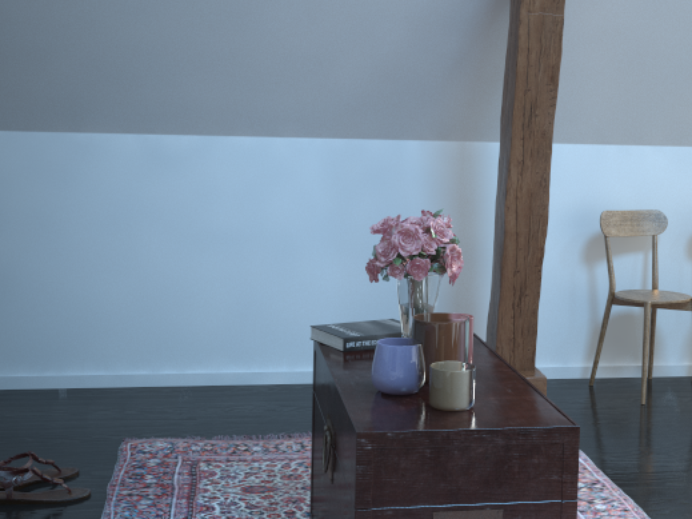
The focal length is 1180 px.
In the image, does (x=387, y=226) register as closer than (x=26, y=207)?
Yes

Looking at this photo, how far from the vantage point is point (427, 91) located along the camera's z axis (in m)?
4.40

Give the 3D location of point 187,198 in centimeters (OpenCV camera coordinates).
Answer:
(-59, -23, 452)

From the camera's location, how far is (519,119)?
13.0 feet

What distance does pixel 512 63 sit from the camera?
3940mm

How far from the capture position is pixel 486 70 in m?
4.34

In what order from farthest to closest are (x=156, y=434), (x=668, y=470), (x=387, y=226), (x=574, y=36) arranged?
(x=574, y=36) > (x=156, y=434) > (x=668, y=470) > (x=387, y=226)

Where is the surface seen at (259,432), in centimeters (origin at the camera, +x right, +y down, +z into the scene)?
(-28, 56, 397)

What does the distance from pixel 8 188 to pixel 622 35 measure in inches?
91.3

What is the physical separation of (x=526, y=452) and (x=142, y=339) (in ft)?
8.50

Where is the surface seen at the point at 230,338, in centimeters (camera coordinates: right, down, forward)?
(-44, 30, 461)

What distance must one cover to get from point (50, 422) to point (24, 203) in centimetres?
85

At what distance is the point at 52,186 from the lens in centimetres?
446

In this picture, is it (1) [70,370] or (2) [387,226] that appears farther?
(1) [70,370]

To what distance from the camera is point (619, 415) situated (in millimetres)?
4207

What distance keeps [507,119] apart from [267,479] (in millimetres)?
1455

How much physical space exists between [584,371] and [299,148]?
146 centimetres

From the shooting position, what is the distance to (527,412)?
7.62 ft

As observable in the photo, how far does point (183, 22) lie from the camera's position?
13.4ft

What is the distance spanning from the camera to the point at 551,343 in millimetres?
4756

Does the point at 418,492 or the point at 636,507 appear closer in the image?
the point at 418,492

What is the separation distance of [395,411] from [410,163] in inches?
92.8

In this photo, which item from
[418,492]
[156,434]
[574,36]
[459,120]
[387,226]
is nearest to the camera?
[418,492]
